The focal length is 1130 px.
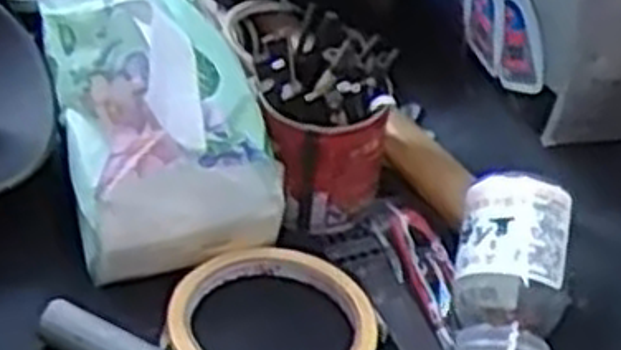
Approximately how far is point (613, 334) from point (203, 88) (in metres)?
0.21

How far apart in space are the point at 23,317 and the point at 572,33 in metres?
0.27

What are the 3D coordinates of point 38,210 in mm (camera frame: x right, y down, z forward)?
(-135, 18, 557)

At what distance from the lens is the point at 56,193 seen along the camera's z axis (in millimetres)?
557

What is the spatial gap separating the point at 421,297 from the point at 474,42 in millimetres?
127

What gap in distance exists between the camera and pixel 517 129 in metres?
0.56

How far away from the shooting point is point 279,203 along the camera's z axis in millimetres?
538

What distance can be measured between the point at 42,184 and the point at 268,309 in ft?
0.42

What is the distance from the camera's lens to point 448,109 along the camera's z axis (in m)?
0.61

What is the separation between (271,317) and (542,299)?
127 mm

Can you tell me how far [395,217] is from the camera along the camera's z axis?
56.4 cm

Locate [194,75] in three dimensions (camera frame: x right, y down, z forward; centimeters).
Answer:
(-5.2, -4.5, 51.1)

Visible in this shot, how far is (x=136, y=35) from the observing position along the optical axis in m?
0.52

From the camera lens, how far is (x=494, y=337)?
1.588 feet

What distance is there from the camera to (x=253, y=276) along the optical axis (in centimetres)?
55.0

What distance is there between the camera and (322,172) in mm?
553

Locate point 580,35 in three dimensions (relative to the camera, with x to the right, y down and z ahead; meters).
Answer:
(0.115, -0.059, 0.495)

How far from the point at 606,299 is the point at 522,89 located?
10.2 centimetres
